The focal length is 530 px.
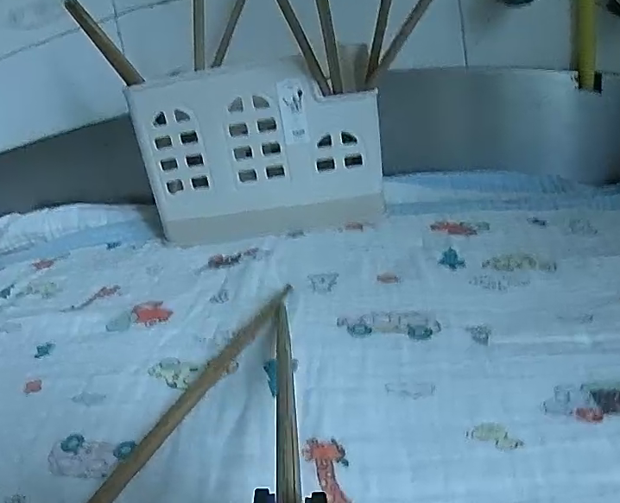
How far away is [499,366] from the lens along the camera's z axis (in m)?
0.241

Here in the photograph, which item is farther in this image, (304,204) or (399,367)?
(304,204)

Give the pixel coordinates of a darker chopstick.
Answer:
[285,409]

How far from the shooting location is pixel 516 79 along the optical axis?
1.516ft

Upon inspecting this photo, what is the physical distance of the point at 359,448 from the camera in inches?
8.05

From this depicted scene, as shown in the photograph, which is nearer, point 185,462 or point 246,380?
point 185,462

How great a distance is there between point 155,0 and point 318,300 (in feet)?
1.183

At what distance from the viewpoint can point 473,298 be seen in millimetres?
303

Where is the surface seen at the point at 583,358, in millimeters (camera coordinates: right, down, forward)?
(137, 47, 237)

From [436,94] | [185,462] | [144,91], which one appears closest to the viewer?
[185,462]

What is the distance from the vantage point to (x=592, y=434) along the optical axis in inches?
7.49

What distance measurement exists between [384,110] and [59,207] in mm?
345

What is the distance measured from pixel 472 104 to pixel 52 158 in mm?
431

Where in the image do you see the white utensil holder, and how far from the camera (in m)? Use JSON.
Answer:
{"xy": [259, 159], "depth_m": 0.412}

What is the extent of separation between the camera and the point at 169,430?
0.745ft

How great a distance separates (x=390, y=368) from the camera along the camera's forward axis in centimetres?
25.1

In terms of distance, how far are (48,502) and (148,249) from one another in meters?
0.285

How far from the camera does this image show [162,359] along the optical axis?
285mm

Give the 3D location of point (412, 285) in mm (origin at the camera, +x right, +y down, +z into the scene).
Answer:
(63, 20, 326)
